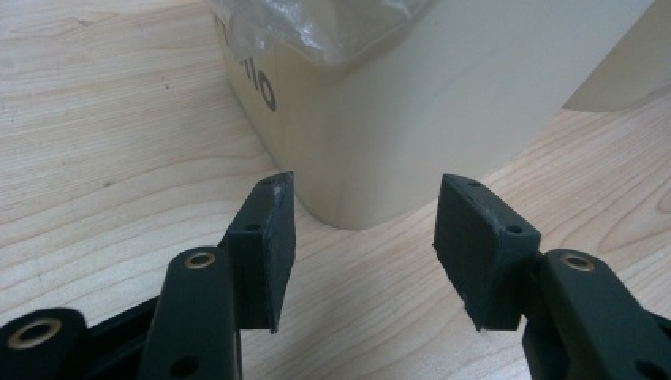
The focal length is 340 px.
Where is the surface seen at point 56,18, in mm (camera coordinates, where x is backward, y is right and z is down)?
(-226, -185, -114)

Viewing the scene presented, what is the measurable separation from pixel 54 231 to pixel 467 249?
0.16 meters

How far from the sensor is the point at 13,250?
0.441 feet

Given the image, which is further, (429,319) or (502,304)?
(429,319)

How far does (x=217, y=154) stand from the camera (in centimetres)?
17.0

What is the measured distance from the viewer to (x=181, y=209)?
0.15 meters

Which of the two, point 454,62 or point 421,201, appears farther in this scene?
point 421,201

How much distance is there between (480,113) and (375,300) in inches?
3.10

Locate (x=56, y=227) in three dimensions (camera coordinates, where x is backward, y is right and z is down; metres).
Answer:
(-0.142, -0.116, 0.015)

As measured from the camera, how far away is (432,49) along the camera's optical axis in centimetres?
7.8

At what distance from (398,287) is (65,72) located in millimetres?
218

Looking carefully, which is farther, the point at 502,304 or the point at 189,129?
the point at 189,129

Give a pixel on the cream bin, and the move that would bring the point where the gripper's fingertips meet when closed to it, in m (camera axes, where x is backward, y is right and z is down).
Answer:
(412, 102), offset (0.023, 0.011, -0.031)

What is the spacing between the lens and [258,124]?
16.6 cm

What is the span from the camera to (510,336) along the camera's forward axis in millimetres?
129

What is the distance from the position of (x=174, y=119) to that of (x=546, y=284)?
0.18 meters

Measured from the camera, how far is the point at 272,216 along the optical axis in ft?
0.26

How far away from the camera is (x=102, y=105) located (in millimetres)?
184
